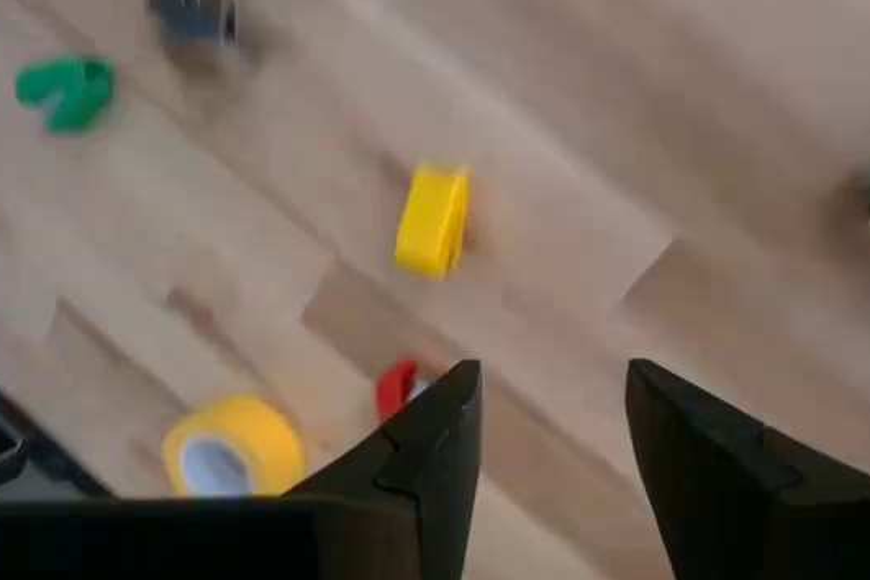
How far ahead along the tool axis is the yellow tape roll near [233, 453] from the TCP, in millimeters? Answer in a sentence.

Only counting the approach direction, the yellow tape roll near [233, 453] is forward of the fingertip plane by 113 mm.

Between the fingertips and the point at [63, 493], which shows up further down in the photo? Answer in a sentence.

The point at [63, 493] is further down in the photo.

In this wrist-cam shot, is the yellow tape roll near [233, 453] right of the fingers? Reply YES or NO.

NO.

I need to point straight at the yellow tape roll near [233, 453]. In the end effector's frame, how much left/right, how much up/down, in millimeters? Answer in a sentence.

The sideways and vertical offset from the gripper's axis to the yellow tape roll near [233, 453] is 142 mm left and 105 mm down.

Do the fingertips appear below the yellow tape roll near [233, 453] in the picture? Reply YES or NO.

NO.

